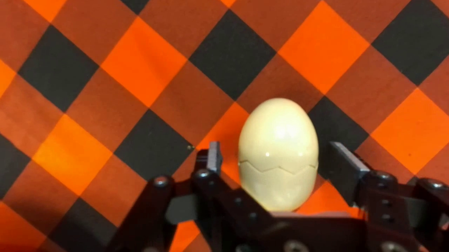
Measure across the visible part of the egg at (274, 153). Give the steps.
Actual span ≈ 4.1 cm
Opposite edges: (238, 153), (318, 155)
Span in pixels = √((318 − 238)² + (155 − 153)²) = 80 px
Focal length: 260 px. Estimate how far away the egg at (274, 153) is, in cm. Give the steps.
Depth = focal length × actual span / span in pixels = 260 × 4.1 / 80 = 13.3 cm
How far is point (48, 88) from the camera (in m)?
0.166
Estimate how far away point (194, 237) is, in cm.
18.2
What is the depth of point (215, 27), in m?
0.156
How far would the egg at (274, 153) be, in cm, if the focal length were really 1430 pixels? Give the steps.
Depth = focal length × actual span / span in pixels = 1430 × 4.1 / 80 = 73.3 cm
